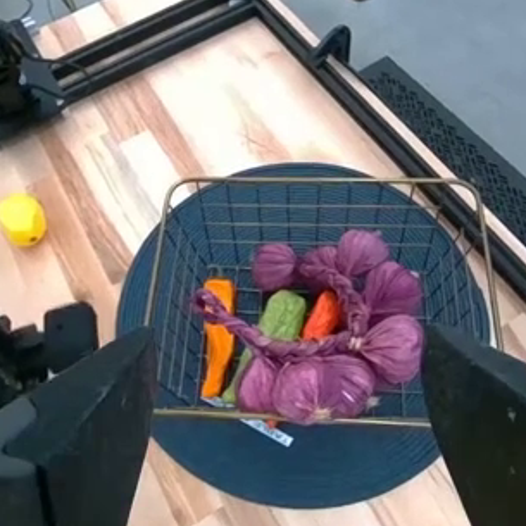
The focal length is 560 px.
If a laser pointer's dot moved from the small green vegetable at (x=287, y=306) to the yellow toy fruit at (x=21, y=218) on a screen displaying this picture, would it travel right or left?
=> left
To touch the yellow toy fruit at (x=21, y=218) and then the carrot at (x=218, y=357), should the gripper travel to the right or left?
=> right
